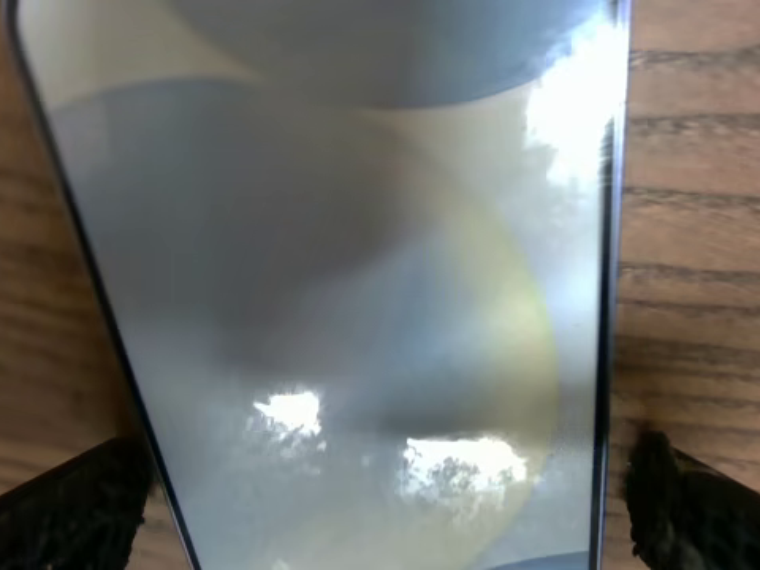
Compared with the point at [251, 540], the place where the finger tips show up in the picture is higher.
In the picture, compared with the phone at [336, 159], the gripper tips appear lower.
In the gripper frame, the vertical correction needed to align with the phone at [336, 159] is 6 centimeters up.
